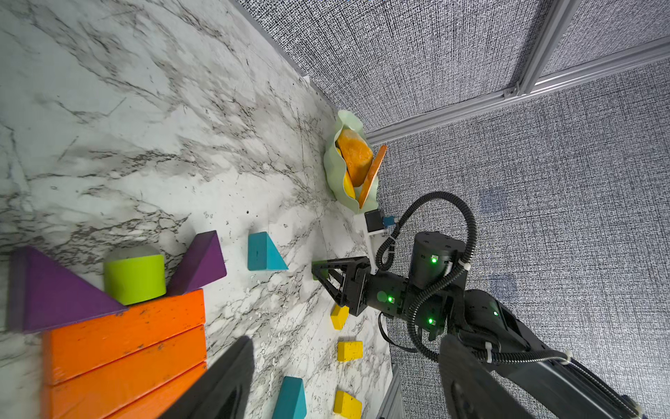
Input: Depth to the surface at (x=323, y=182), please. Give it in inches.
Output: About 18.3 inches.
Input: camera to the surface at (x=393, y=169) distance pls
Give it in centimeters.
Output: It's about 77.6 centimeters away.
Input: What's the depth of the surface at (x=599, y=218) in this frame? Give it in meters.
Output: Close to 0.562 meters.
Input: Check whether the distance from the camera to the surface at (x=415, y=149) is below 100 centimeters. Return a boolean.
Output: True
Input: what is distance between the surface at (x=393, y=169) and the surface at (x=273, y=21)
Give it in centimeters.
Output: ~51.0 centimeters
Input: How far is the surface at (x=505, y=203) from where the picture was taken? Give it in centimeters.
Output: The surface at (x=505, y=203) sits about 64.1 centimeters away.
